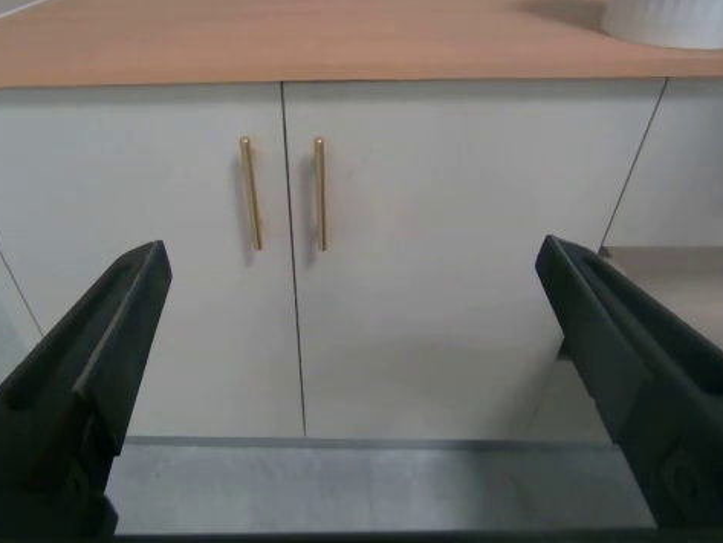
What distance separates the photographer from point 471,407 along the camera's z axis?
0.830 m

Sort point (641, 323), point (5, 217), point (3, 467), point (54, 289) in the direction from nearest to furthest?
point (3, 467) → point (641, 323) → point (5, 217) → point (54, 289)

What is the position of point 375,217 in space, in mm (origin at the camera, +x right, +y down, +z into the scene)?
(14, -62, 585)

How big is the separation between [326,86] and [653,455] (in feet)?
1.499

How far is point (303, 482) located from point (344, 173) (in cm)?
63.5

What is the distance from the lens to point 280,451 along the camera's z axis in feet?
3.164

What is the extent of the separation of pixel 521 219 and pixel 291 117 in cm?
28.8

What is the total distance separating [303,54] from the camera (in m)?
0.489

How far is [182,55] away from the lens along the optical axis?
48.9cm

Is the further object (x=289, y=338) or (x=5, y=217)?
(x=289, y=338)

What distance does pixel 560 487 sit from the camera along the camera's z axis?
3.076 feet

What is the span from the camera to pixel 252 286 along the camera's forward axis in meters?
0.644

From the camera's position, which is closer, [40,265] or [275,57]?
[275,57]

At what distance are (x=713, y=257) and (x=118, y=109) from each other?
2.669 ft

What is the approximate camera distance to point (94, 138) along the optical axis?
1.648ft

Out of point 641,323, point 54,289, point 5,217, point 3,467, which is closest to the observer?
point 3,467

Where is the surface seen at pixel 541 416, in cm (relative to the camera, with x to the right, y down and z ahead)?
(29.3, 23.8, 84.2)

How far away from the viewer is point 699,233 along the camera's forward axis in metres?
0.622

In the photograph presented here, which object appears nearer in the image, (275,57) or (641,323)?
(641,323)

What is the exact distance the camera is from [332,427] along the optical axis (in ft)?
2.815

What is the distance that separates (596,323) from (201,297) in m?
0.606

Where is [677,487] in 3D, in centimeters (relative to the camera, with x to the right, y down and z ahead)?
(4.9, 3.4, 8.2)

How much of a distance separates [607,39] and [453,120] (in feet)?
0.624
